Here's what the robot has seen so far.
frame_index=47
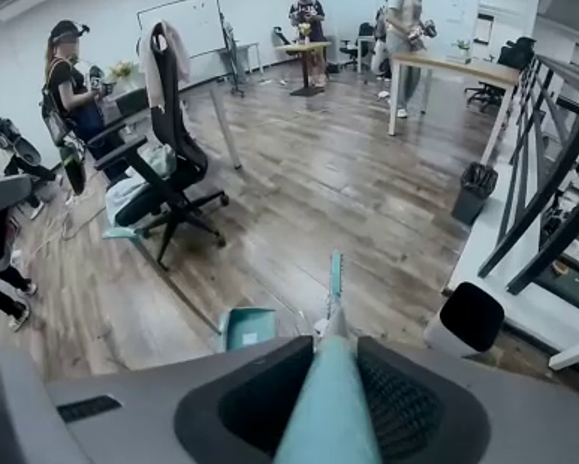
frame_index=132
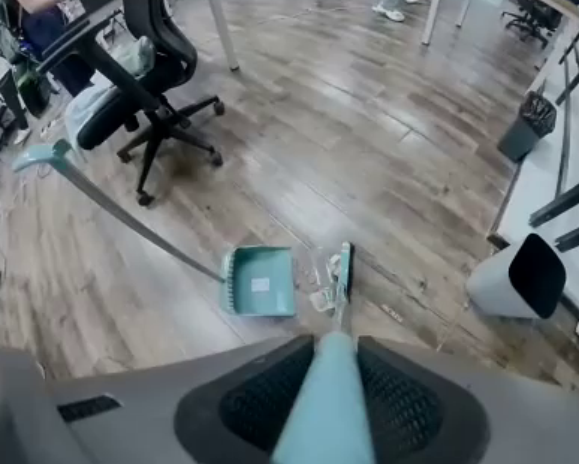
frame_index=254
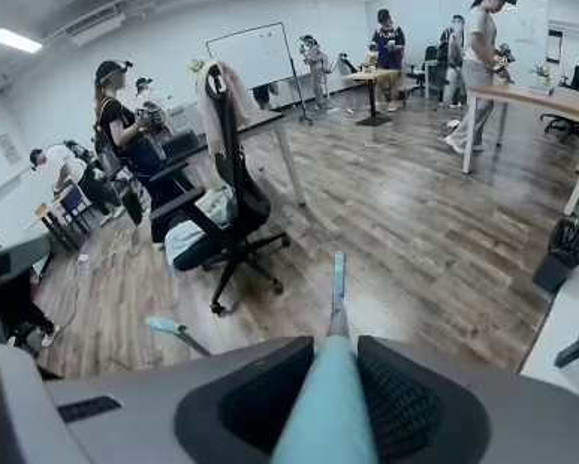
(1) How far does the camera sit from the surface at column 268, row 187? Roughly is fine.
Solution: 2.4 metres
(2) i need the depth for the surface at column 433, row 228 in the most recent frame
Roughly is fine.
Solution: 1.3 metres
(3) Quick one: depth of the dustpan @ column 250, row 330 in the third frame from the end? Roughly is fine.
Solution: 1.0 metres
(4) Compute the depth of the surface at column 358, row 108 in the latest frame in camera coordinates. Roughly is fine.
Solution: 3.9 metres
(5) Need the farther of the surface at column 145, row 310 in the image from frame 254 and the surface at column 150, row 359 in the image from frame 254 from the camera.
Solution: the surface at column 145, row 310 in the image from frame 254
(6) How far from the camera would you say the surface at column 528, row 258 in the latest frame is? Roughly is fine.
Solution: 0.9 metres
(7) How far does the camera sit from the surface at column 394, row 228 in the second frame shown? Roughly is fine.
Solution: 0.8 metres
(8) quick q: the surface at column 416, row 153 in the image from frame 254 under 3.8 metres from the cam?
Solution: yes
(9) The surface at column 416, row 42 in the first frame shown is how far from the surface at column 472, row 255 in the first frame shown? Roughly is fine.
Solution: 2.2 metres
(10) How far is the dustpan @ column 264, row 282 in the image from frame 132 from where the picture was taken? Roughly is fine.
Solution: 0.8 metres
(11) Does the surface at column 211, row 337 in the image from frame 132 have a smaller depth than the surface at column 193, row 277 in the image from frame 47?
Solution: yes
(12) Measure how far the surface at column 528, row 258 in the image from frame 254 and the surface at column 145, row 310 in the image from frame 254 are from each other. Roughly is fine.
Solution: 2.6 metres
